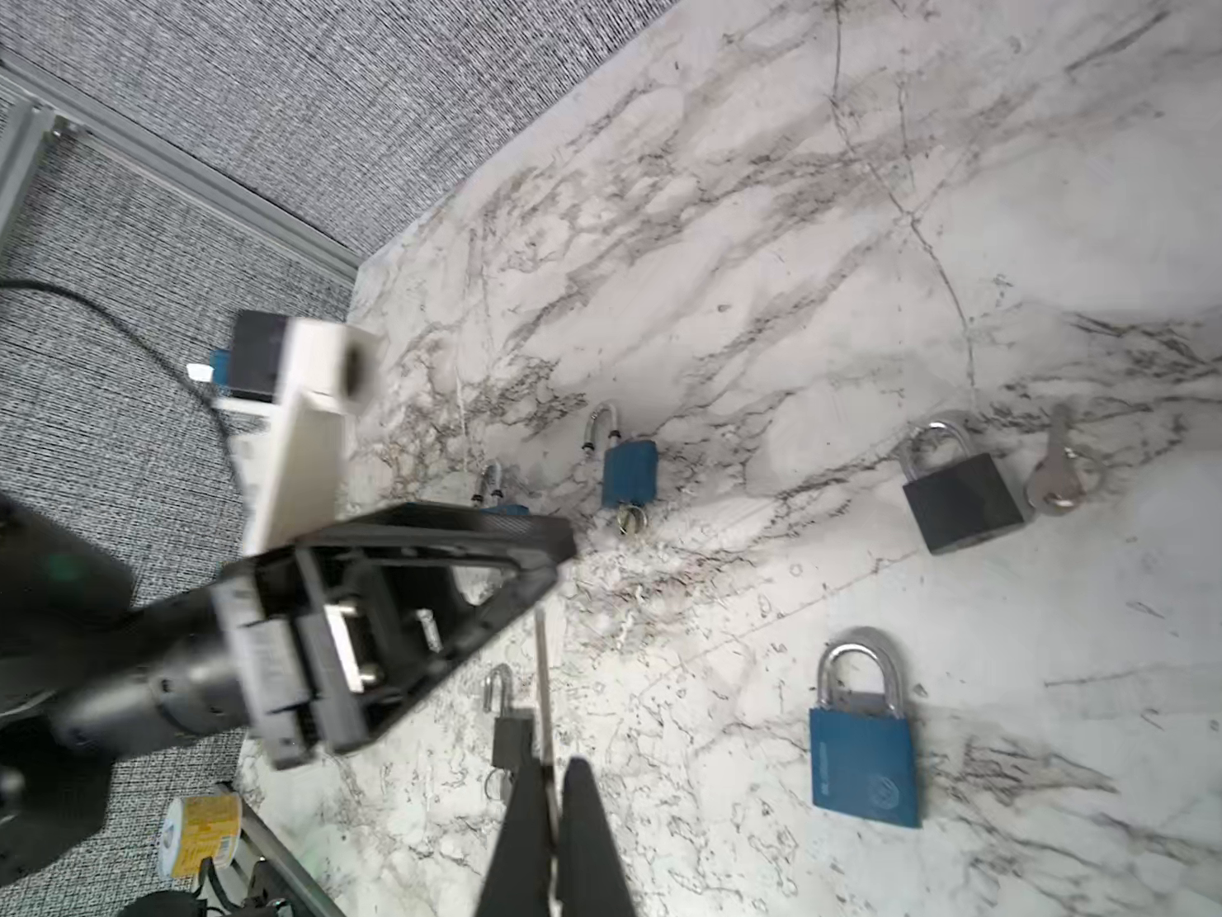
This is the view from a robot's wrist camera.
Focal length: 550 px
If the black padlock at (962, 500) is the reference, is the open-shackled blue padlock at (626, 459) closer to the camera or farther away?
A) closer B) farther
B) farther

If the robot picked up the black padlock at (962, 500), would it need to carry it left or right to reach the open-shackled blue padlock at (626, 459)?
A) right B) left
B) left

